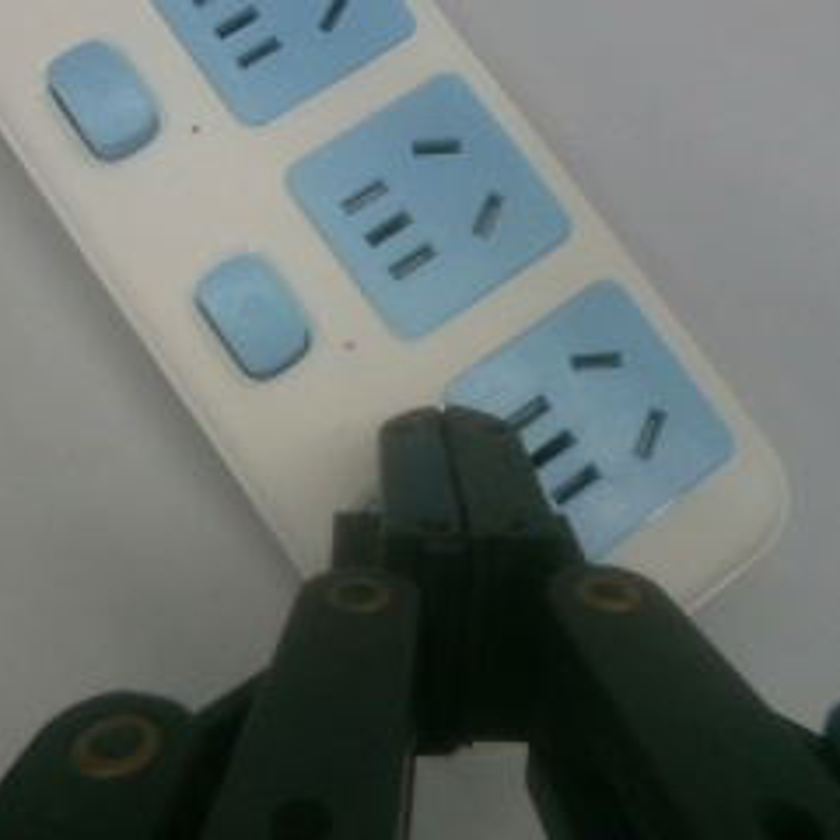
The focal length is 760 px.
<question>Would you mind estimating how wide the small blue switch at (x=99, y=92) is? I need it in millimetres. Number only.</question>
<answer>12</answer>
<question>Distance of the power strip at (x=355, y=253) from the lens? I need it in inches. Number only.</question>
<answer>4.5</answer>
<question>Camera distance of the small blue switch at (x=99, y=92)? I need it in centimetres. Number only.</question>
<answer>11.5</answer>
